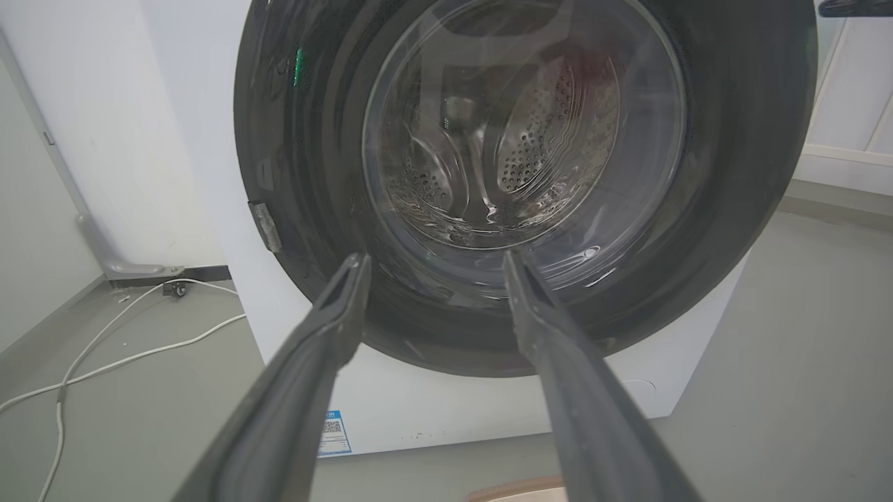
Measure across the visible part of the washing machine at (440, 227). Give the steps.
Real size ≈ 53.5 cm
Opposite edges: (216, 227), (762, 227)
Size in the image = 762 - 216 = 546 px
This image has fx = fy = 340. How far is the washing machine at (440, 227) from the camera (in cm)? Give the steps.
Depth = focal length × real size / size in the image = 340 × 53.5 / 546 = 33.3 cm
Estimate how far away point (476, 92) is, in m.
0.334
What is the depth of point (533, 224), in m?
0.424
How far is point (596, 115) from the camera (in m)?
0.358
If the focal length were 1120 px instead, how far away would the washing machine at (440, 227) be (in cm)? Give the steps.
Depth = focal length × real size / size in the image = 1120 × 53.5 / 546 = 109.7 cm
